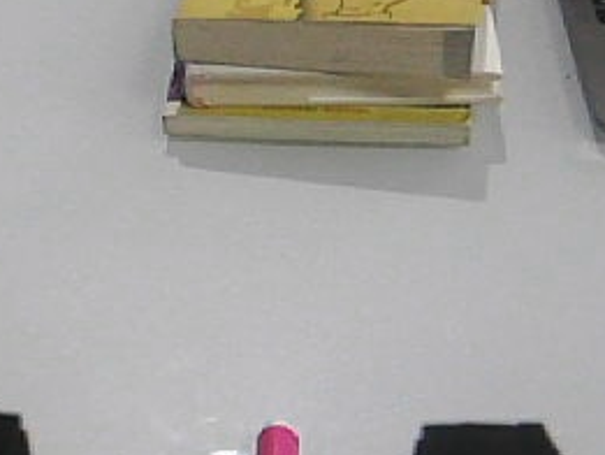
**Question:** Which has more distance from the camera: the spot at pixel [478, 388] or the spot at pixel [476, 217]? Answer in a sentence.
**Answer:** The spot at pixel [476, 217] is more distant.

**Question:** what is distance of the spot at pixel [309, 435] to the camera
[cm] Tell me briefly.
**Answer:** Approximately 44.2 cm.

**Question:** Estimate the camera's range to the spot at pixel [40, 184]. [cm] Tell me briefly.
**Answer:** Looks like 55.2 cm.

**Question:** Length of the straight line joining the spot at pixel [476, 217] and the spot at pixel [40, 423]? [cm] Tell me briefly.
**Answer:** roughly 22.1 cm

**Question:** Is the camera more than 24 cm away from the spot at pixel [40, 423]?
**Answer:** yes

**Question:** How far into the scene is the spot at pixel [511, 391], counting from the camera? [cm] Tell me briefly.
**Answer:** Somewhere near 45.8 cm.

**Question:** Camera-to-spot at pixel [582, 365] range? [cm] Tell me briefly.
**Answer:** About 46.9 cm from the camera.

